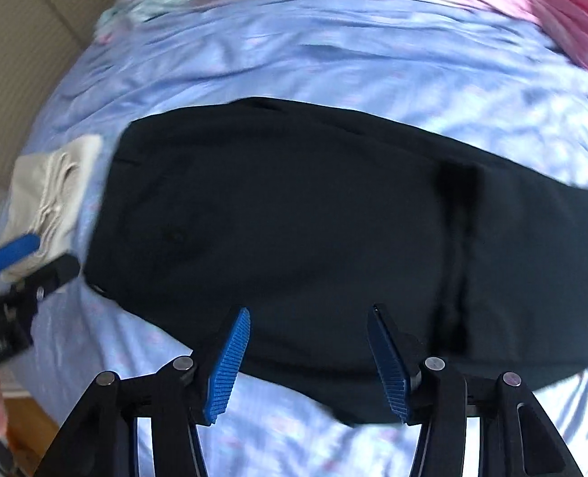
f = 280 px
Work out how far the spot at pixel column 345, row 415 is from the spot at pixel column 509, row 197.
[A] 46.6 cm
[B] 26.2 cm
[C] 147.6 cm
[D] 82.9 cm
B
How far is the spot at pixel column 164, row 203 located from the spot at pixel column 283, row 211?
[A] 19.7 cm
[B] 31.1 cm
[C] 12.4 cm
C
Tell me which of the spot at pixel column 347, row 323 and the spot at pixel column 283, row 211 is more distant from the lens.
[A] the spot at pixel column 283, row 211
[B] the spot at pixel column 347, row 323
A
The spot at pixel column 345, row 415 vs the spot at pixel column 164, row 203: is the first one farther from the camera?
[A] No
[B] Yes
A
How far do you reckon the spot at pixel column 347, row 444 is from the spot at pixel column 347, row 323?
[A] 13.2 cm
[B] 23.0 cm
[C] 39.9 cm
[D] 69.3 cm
A
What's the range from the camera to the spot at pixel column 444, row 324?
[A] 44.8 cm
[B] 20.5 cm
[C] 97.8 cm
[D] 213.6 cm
B
